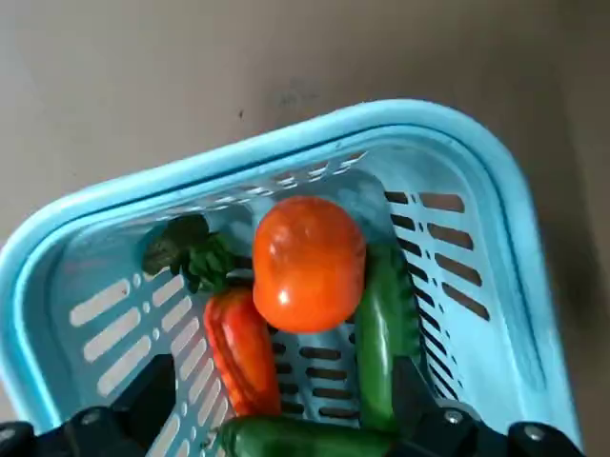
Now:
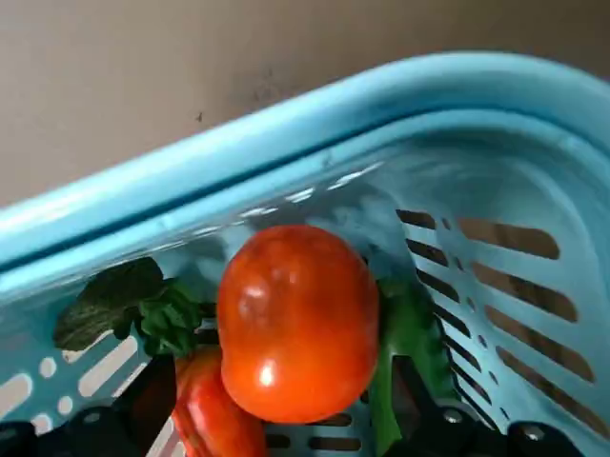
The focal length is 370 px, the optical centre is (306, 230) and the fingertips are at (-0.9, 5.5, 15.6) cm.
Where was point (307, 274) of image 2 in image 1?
[317, 229]
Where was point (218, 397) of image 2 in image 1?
[244, 320]
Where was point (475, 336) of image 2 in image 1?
[430, 280]
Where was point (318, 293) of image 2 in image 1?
[324, 242]
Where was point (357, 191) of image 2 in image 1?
[356, 177]
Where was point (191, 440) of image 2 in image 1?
[221, 351]
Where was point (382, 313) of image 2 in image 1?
[368, 264]
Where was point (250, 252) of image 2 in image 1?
[278, 211]
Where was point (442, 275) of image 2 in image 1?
[411, 238]
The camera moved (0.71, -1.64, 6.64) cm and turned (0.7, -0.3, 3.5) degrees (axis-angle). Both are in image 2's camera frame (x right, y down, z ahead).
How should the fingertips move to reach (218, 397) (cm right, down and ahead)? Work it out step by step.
Match in image 1: (244, 320)
Lens distortion: small
With the camera's turn undone = (244, 320) rotated by (-0.7, 0.3, -3.5) degrees = (252, 328)
Shift in y = 328 − 397 = -69 px
Pixels from centre = 328 − 230 = 98 px
Depth = (focal length × move down − pixels from centre × move ahead) ÷ shift = (370 × (-1.64) − 98 × 6.64) ÷ (-69) = (-606.8 − 650.72) ÷ (-69) = -1257.52 ÷ (-69) = 18.2 cm
Right of the camera = (x − centre x) × depth ÷ focal length = (218 − 306) × 18.2 ÷ 370 = -4.3 cm
Down from the camera = (y − centre y) × depth ÷ focal length = (397 − 230) × 18.2 ÷ 370 = 8.2 cm
Offset = (right, down, depth) − fingertips = (-4.3, 8.2, 18.2) − (-0.9, 5.5, 15.6) = (-3.4, 2.7, 2.6) cm
Between the fingers? no
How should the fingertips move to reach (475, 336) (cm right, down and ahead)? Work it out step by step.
Match in image 1: (430, 280)
Lens distortion: small
With the camera's turn undone = (430, 280) rotated by (-0.7, 0.3, -3.5) degrees = (435, 277)
Shift in y = 277 − 336 = -59 px
Pixels from centre = 277 − 230 = 47 px
Depth = (focal length × move down − pixels from centre × move ahead) ÷ shift = (370 × (-1.64) − 47 × 6.64) ÷ (-59) = (-606.8 − 312.08) ÷ (-59) = -918.88 ÷ (-59) = 15.6 cm
Right of the camera = (x − centre x) × depth ÷ focal length = (475 − 306) × 15.6 ÷ 370 = 7.1 cm
Down from the camera = (y − centre y) × depth ÷ focal length = (336 − 230) × 15.6 ÷ 370 = 4.5 cm
Offset = (right, down, depth) − fingertips = (7.1, 4.5, 15.6) − (-0.9, 5.5, 15.6) = (8.0, -1.0, 0.0) cm
Between the fingers? no
